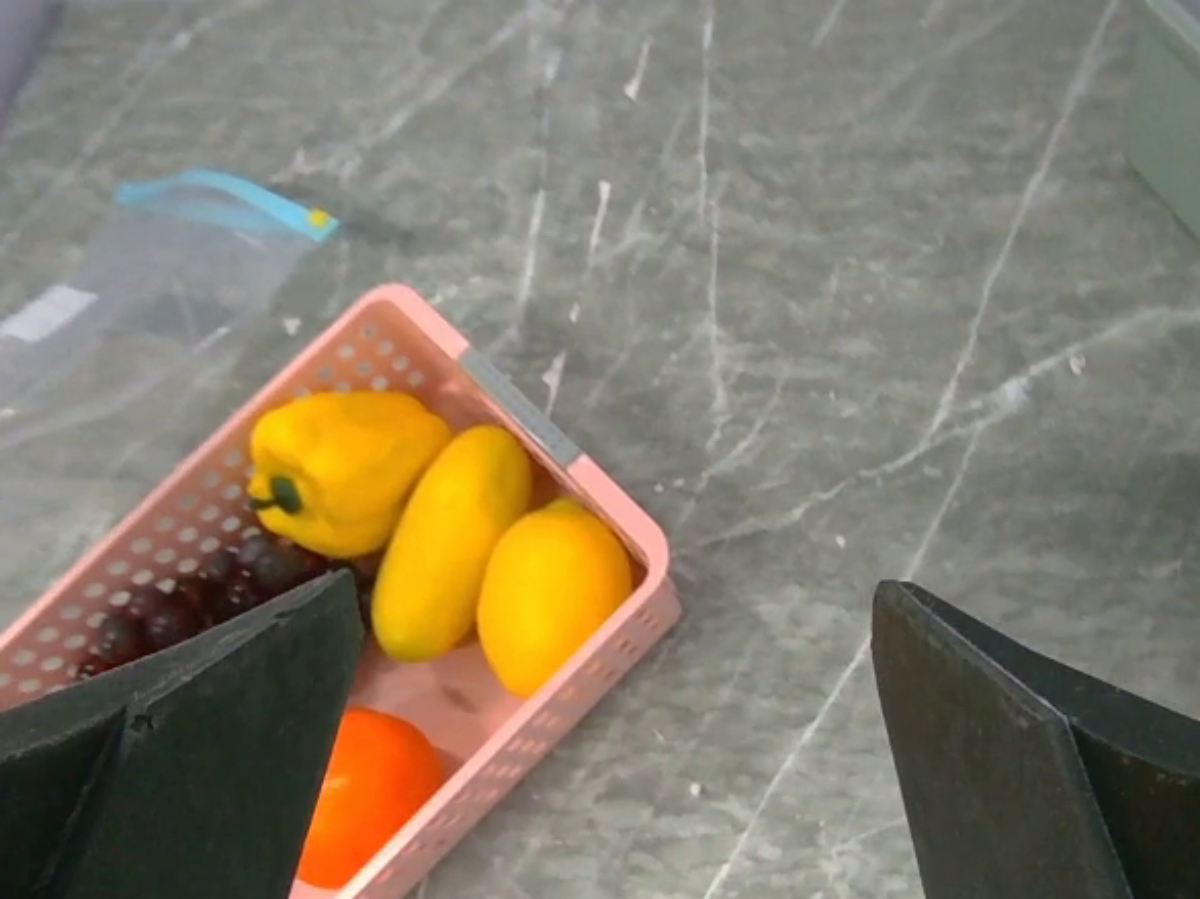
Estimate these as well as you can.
**Question:** Of the two upright gridlines in a rule-of-thirds overlay, which one, right or left, is more distant from the yellow pepper located at x=347, y=445?
**Answer:** right

**Question:** Should a centred tool travel towards or away from the left side of the frame to grab the pink basket located at x=388, y=347?
**Answer:** towards

